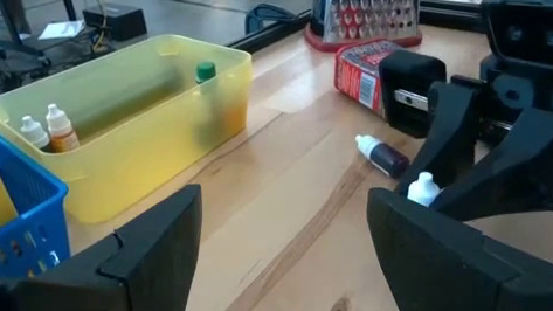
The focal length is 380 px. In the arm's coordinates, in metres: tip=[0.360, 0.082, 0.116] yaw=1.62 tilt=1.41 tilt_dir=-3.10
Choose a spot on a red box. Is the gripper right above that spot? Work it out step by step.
Red box: at (368, 69)
Spot straight below the gripper: below the picture
Error right in the picture ≈ 0.097 m
Error up in the picture ≈ 0.244 m
Picture right, in the arm's axes = (cos(yaw), sin(yaw)) = (cos(1.62), sin(1.62)) = (-0.049, 0.999)
Picture up, in the arm's axes = (-sin(yaw), cos(yaw)) = (-0.999, -0.049)
Move = error right * picture right + error up * picture up = 0.097 * (-0.049, 0.999) + 0.244 * (-0.999, -0.049) = (-0.249, 0.085) m
Goal = tip + move = (0.360, 0.082) + (-0.249, 0.085) = (0.111, 0.167) m
Length of the move = sqrt((-0.249)^2 + 0.085^2) = 0.263 m
Lined up (within 0.02 m)? 0.263 >= 0.02, so no
